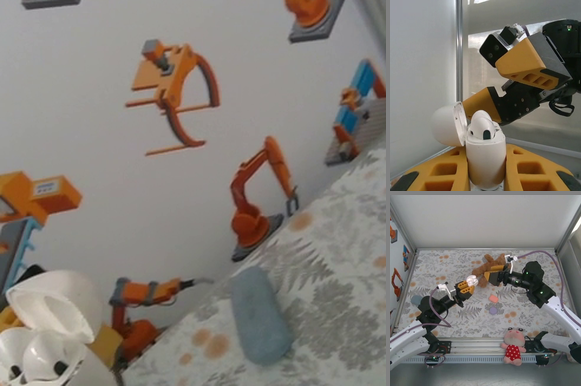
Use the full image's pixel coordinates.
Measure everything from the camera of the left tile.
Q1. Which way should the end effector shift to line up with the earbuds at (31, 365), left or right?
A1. left

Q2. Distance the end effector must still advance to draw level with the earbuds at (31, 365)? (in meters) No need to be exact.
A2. about 0.03 meters

